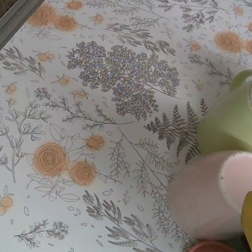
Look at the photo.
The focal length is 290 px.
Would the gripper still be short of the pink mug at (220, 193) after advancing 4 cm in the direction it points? yes
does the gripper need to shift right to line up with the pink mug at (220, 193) yes
